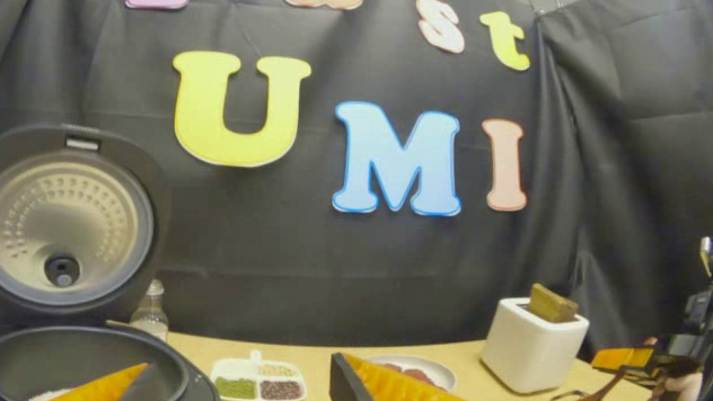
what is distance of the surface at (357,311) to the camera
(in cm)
~91.5 cm.

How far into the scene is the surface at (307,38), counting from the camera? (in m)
~0.935 m.

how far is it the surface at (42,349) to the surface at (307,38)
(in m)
~1.018 m.

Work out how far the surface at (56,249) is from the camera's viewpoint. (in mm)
~282 mm.

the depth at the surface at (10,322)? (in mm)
~233 mm.

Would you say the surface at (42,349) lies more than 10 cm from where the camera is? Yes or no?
Yes.

